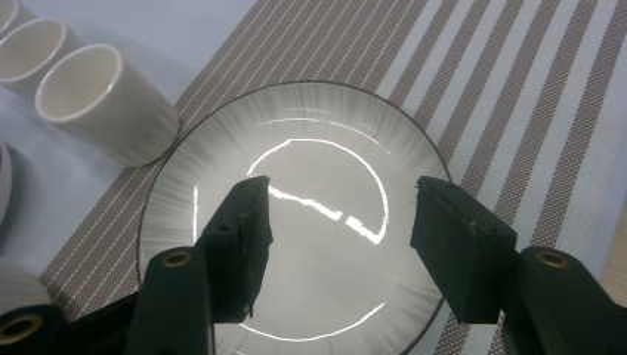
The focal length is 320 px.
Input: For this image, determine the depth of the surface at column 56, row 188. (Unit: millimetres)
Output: about 262 mm
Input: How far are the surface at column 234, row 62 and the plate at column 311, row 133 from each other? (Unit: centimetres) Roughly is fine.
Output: about 11 cm
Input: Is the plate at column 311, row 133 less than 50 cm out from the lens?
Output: yep
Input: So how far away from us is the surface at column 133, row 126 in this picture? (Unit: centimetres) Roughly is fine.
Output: about 22 cm
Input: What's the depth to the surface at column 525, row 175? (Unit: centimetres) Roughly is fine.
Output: about 19 cm
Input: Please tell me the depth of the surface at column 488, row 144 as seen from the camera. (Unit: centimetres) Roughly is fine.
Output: about 21 cm
